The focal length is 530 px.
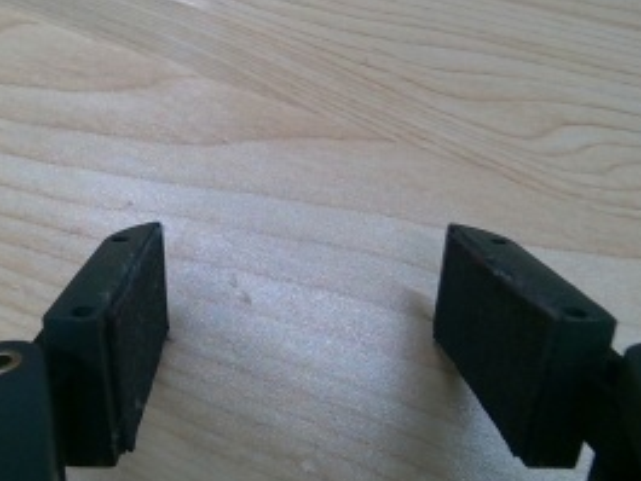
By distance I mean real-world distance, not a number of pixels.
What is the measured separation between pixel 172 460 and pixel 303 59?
10.8 centimetres

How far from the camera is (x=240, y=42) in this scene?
0.149 meters

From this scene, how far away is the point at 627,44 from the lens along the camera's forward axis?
0.164m

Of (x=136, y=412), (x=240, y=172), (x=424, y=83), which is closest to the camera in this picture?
(x=136, y=412)

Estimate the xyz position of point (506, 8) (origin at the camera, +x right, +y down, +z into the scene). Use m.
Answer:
(0.056, -0.070, 0.167)

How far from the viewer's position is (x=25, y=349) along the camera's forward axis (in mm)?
61

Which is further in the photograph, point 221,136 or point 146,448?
point 221,136

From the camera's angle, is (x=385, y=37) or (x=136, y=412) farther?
(x=385, y=37)

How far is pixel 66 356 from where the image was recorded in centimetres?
6.2

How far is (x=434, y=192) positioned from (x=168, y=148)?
0.066 m

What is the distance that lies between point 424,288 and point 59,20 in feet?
0.419

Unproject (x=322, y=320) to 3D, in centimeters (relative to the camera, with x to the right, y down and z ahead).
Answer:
(0.0, 1.7, 11.0)

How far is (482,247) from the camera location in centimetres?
8.7

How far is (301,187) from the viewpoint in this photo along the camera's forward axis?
0.126m

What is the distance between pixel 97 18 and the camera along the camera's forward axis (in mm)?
148

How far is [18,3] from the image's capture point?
149 mm

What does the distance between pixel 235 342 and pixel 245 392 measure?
0.010 m

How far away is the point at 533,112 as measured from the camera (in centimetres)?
14.6

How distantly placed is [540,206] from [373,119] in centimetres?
4.5

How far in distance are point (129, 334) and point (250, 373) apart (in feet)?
0.121

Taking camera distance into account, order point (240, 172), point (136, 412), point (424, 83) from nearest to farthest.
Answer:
1. point (136, 412)
2. point (240, 172)
3. point (424, 83)

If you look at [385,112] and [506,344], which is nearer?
[506,344]

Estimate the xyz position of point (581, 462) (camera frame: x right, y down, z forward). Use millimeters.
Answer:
(44, 37, 93)
